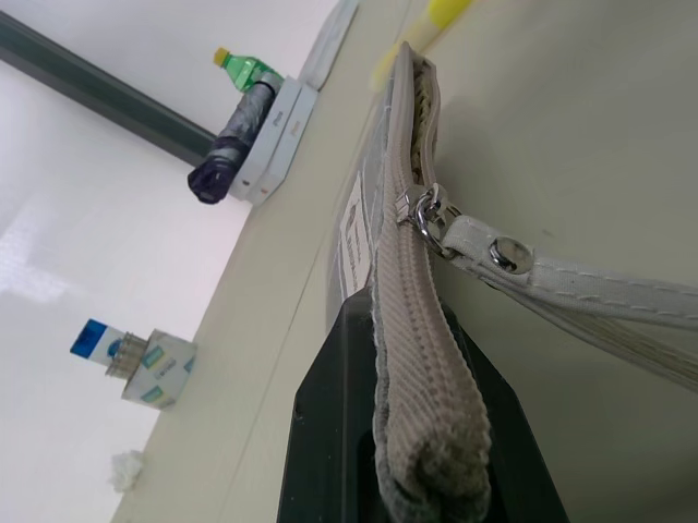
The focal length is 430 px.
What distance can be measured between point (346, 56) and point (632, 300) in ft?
1.888

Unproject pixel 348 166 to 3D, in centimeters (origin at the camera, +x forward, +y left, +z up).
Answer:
(34.0, -0.1, 7.5)

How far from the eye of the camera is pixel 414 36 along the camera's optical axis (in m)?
0.309

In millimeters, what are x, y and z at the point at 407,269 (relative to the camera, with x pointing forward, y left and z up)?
(71, -10, -1)

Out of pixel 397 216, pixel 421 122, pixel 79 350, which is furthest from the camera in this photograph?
pixel 79 350

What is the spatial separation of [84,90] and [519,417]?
3.125ft

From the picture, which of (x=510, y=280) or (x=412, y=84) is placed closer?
(x=510, y=280)

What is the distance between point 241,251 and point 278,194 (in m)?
0.101

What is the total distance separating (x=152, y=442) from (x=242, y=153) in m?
0.386

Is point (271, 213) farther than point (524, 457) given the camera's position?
Yes

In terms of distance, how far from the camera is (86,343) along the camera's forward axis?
1.619 ft

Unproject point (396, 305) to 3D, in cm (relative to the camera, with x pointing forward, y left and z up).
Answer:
(6.6, -0.7, -0.7)

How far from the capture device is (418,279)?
0.069 meters

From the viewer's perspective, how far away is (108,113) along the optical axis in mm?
832

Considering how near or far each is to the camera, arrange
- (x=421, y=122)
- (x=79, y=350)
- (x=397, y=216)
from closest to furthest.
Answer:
(x=397, y=216), (x=421, y=122), (x=79, y=350)

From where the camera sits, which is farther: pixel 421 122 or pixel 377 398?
pixel 421 122

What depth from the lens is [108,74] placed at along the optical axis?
828 mm

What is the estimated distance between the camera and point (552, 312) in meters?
0.071

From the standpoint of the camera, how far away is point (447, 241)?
7.5 cm

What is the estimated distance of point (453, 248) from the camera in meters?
0.075

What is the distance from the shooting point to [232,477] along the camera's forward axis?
0.263 metres

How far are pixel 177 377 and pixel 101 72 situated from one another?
0.635m

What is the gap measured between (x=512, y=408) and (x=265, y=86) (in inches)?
25.01
